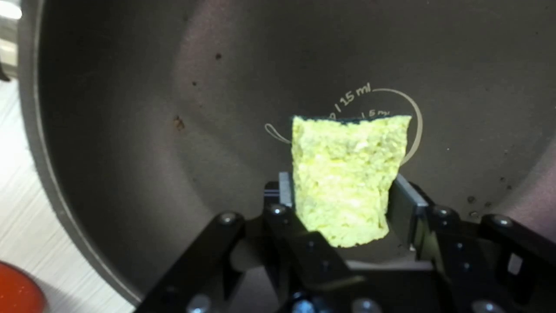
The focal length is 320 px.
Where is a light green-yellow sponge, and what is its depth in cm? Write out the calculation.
Location: (348, 154)
Opposite edges: (351, 122), (352, 245)
Span in pixels = √((352 − 351)² + (245 − 122)²) = 123 px
Actual span ≈ 6.0 cm
Depth = focal length × actual span ÷ span in pixels = 320 × 6.0 ÷ 123 = 15.6 cm
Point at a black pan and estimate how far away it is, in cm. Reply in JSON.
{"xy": [168, 83], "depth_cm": 17.0}
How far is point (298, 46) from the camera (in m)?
0.164
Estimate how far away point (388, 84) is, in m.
0.176
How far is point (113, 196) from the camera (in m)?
0.170
